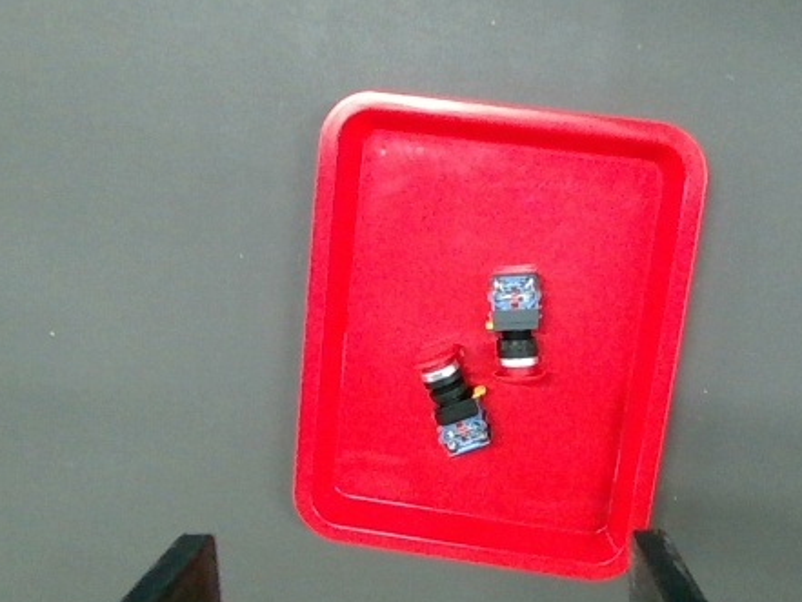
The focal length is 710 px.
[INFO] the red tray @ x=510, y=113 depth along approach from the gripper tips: 33 cm.
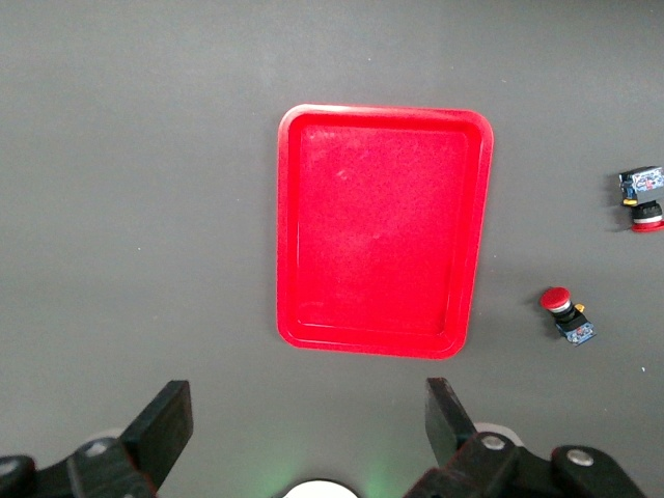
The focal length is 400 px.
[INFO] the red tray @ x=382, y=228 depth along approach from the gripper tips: 40 cm.
